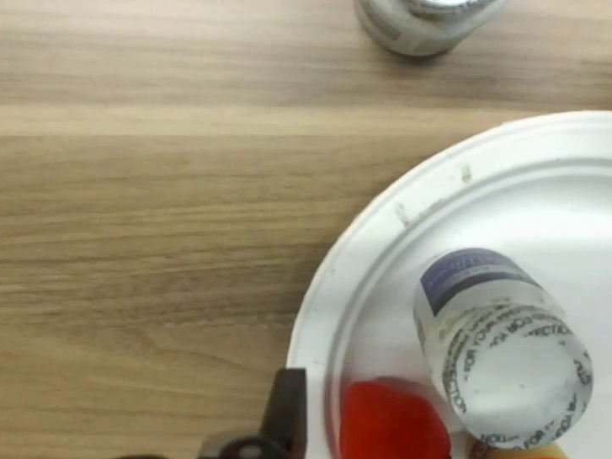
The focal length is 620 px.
Width-wise, the white bottle at pixel [507, 356] comes in at 44 mm.
